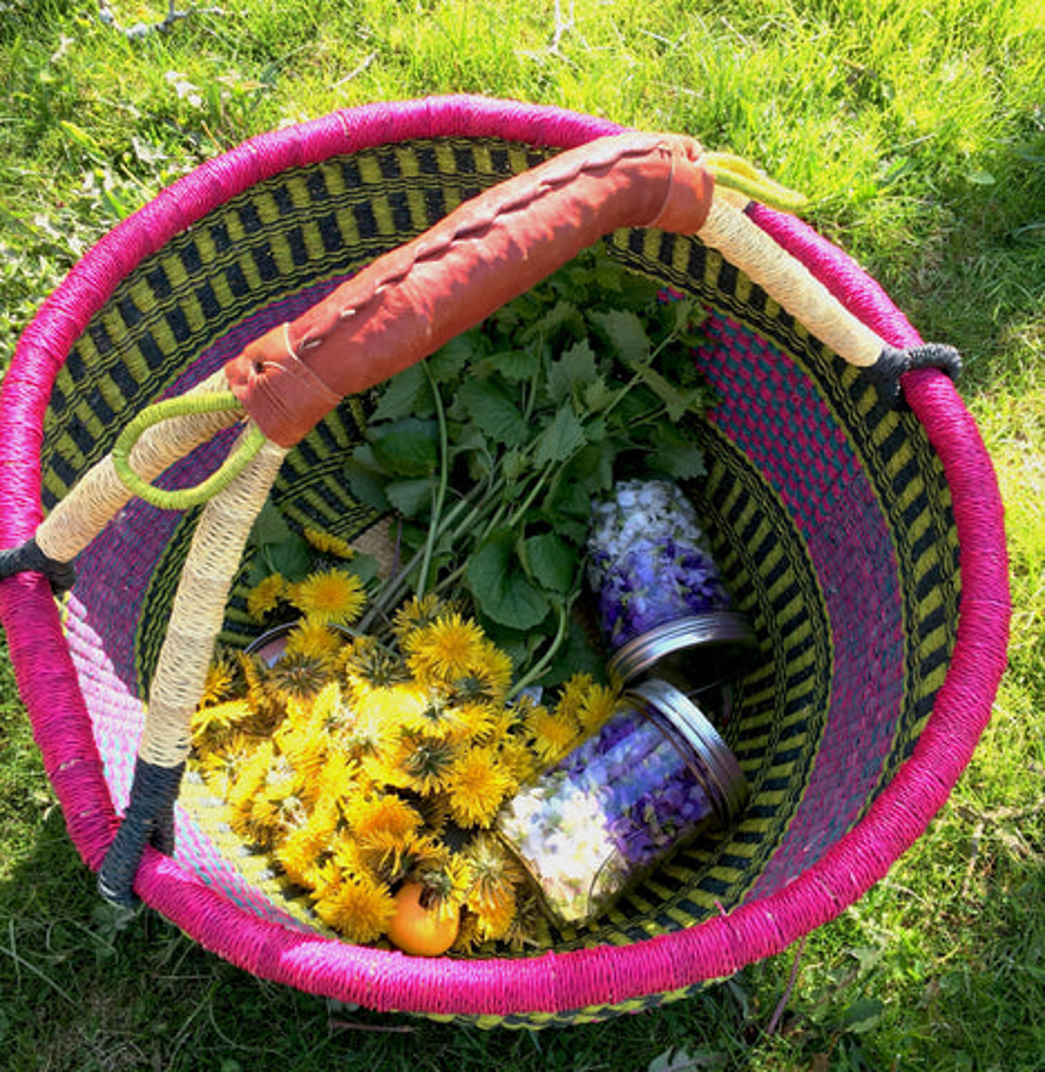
(1) how wide the beige rope handle at pixel <202, 608> is?
Solution: about 18 millimetres
(2) Quick check: width of the basket interior?
Solution: about 322 millimetres
(3) Am I right that the green leafy herb is wider than 310 millimetres?
Solution: no
